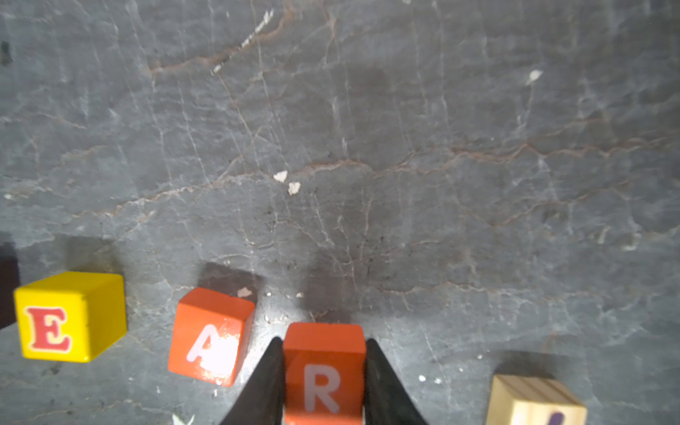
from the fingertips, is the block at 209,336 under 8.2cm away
Yes.
